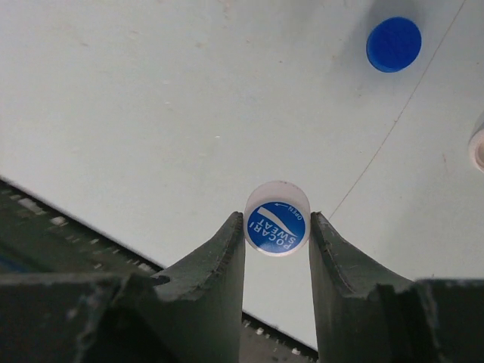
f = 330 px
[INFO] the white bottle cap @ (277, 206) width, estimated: 2.7 cm
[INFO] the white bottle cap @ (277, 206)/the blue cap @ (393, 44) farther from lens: the blue cap
